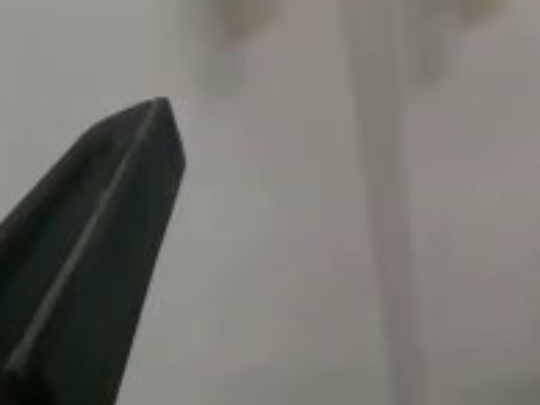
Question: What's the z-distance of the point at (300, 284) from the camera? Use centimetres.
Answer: 43.5 cm

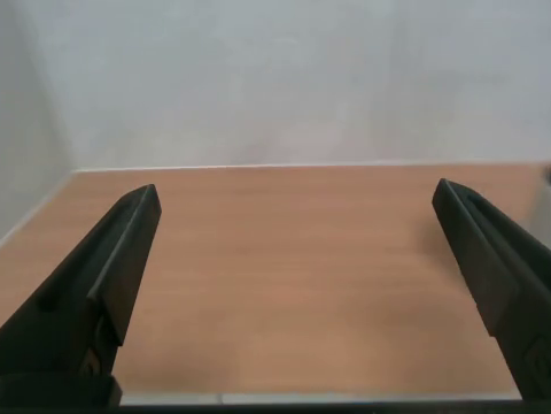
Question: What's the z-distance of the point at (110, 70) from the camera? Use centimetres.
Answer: 79.3 cm

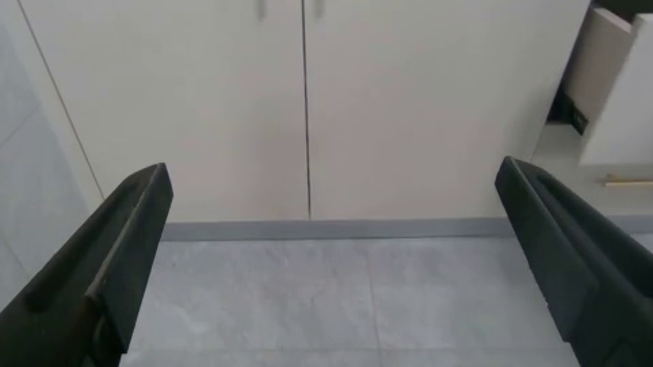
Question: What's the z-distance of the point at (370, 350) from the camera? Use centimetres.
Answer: 80.8 cm

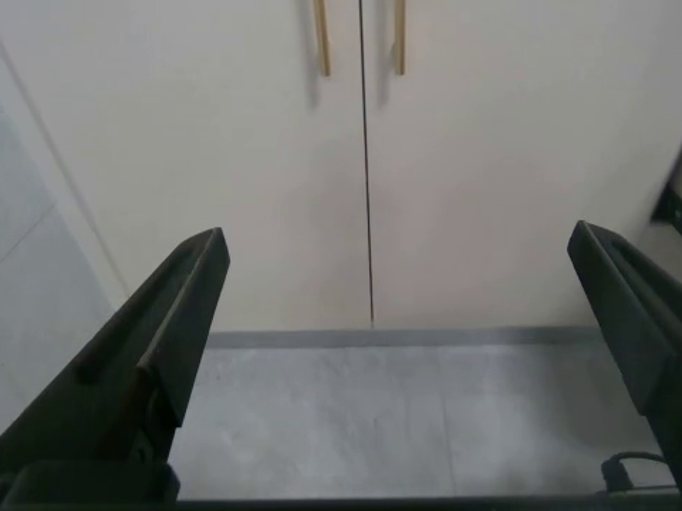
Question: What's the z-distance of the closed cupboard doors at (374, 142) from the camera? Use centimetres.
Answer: 58.1 cm

